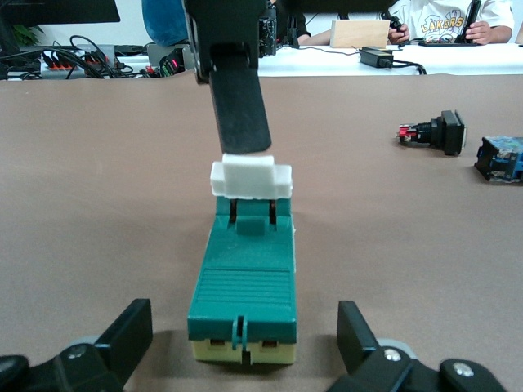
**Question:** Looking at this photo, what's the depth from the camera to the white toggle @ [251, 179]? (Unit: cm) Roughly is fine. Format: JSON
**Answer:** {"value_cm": 16}

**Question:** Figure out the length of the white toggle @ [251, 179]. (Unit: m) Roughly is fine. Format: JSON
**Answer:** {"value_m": 0.04}

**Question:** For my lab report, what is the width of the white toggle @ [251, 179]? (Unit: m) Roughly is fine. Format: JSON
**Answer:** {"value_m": 0.02}

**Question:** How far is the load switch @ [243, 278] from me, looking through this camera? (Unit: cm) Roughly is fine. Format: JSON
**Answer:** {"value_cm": 14}

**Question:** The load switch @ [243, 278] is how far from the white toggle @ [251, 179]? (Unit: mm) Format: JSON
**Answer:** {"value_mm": 48}

